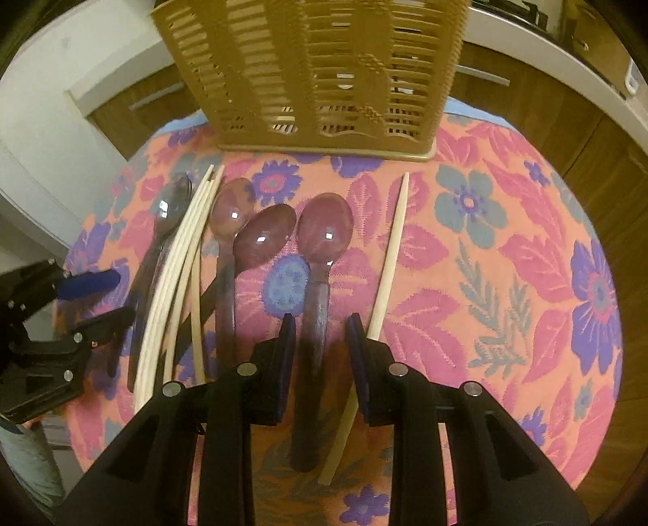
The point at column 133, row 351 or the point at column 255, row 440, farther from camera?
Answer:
the point at column 133, row 351
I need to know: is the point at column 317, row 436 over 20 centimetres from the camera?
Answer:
no
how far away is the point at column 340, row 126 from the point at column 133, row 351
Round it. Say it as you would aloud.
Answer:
twenty-two centimetres
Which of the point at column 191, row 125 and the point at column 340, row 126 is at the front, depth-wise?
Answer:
the point at column 340, row 126
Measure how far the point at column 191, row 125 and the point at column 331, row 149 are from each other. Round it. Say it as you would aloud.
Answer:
eighteen centimetres
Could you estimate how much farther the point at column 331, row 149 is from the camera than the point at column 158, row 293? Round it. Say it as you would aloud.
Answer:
three centimetres
